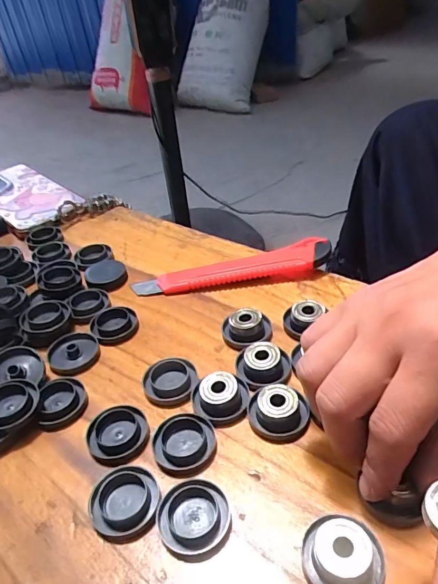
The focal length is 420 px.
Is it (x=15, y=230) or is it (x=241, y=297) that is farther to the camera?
(x=15, y=230)

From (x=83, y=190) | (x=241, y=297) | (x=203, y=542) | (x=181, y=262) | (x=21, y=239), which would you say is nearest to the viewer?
(x=203, y=542)

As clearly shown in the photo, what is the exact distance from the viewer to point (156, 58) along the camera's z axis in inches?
42.13

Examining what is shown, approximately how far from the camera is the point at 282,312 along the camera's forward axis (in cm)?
30.1

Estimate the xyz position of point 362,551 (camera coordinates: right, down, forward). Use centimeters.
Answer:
(5.7, 10.2, 16.1)

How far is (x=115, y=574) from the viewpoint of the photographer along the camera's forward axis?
17.7cm

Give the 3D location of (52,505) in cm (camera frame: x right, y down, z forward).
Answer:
(-8.2, 10.5, 20.4)

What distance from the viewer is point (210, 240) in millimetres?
384

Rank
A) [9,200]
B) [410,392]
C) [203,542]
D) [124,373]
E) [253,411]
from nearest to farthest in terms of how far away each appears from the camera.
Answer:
[410,392] → [203,542] → [253,411] → [124,373] → [9,200]

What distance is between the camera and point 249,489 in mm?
200

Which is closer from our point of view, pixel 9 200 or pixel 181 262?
pixel 181 262

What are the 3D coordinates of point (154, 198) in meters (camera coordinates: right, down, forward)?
(-0.286, -0.412, 1.909)

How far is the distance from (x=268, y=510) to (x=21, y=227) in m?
0.359

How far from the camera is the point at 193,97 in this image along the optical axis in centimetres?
266.1

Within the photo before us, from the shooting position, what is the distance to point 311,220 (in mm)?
1386

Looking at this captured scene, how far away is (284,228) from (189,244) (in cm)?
102.3

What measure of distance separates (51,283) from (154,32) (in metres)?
0.880

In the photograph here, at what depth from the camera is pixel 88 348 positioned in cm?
28.7

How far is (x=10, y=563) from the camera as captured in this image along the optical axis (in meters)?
0.184

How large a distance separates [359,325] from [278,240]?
1.188 m

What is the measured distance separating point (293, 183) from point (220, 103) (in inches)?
47.13

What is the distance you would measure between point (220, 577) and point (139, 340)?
0.512 feet

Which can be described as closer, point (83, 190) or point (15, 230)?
point (15, 230)
